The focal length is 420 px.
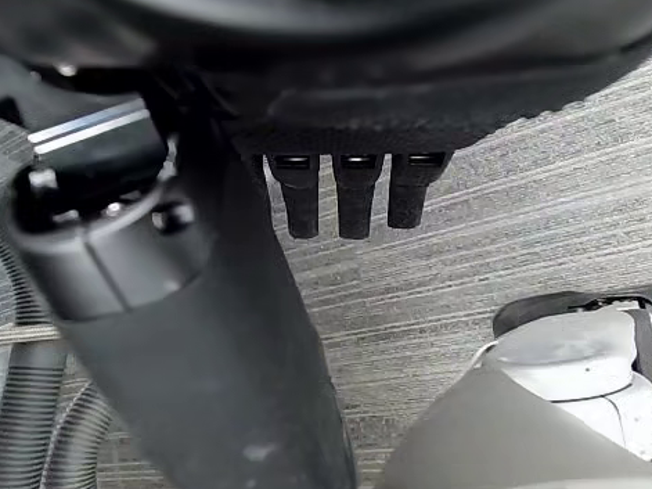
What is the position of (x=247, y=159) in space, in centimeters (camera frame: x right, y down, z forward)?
(-1.8, -1.9, 9.6)

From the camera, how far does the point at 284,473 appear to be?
71 millimetres

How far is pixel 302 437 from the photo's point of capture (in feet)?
0.233

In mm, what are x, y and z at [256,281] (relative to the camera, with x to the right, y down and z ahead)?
(-10, 6, 60)

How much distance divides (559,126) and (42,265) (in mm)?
603

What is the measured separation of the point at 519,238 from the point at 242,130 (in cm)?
54.2

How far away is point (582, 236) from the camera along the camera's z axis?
1.699 ft

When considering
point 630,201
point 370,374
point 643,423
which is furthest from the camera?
point 370,374

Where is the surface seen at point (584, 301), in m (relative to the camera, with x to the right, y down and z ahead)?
(0.316, 0.070, 0.507)

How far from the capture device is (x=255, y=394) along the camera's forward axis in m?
0.062

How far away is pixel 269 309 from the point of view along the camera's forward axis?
0.063 metres

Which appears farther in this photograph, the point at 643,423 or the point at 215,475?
the point at 643,423

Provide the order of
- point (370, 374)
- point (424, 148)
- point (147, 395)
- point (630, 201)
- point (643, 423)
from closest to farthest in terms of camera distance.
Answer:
point (147, 395) → point (424, 148) → point (643, 423) → point (630, 201) → point (370, 374)

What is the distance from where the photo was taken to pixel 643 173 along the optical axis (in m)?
0.498

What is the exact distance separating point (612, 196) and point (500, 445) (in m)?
0.489

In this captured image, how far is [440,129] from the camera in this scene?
0.247 feet

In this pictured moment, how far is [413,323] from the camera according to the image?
23.35 inches

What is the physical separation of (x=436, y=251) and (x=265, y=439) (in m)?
0.544

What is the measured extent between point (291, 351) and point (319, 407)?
0.63 inches

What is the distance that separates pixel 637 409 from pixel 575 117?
391mm

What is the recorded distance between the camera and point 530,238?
539 mm

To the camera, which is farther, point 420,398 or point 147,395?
point 420,398
